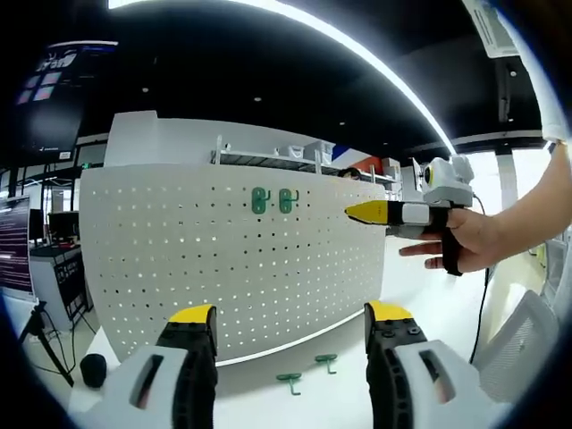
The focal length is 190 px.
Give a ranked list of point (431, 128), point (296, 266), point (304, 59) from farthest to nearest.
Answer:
1. point (431, 128)
2. point (304, 59)
3. point (296, 266)

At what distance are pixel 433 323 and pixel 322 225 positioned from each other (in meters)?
0.41

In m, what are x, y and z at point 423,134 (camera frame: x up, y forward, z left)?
(1.971, 3.310, -3.168)

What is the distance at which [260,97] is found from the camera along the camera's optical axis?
2.32 metres

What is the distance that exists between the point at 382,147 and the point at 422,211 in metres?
4.80

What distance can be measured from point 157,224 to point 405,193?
5772 mm

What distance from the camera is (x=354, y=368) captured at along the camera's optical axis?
25.6 cm

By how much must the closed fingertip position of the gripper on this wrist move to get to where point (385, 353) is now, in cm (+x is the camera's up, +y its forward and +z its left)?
(-0.5, -7.0, -4.2)

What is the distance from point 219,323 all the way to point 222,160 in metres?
2.40

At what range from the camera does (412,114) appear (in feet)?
8.68

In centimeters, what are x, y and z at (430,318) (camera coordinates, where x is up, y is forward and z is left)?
(-27.5, 35.3, -38.7)

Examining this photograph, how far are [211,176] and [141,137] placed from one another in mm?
2818

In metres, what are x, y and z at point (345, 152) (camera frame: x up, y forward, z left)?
(1.533, 4.103, -1.318)

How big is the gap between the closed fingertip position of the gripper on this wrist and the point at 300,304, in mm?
271

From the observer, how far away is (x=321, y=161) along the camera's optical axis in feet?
9.59

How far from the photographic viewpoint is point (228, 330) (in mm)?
283

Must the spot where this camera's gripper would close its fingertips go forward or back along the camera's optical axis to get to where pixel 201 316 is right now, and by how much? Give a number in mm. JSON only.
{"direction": "back", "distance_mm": 37}

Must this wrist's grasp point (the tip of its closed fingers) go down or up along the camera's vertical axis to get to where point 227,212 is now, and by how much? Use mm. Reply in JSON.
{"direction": "up", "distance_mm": 59}

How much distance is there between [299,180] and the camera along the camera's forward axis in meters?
0.35

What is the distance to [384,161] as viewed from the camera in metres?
4.71

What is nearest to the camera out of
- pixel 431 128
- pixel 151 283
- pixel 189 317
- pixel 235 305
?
pixel 189 317

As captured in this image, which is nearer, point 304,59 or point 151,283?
point 151,283

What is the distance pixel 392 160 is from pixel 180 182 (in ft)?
18.50

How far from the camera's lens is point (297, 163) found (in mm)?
2814

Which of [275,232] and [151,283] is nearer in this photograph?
[151,283]

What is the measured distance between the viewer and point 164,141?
216.0cm

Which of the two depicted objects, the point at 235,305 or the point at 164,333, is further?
the point at 235,305
